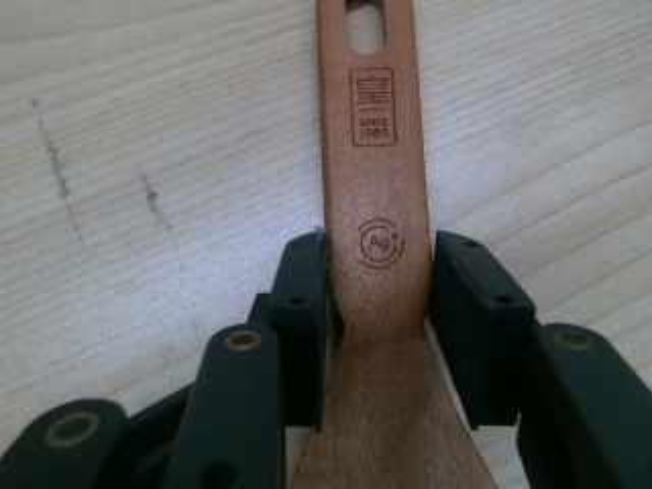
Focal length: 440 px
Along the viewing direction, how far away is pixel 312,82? 11.9 cm
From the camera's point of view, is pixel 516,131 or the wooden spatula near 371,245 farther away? pixel 516,131
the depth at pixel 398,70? 9.4 cm
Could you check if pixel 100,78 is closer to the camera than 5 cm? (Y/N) N
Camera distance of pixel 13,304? 11.6 cm
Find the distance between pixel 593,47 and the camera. 11.8 cm
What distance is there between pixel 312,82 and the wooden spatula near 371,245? 5.5 cm
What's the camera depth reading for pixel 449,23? 12.0 cm
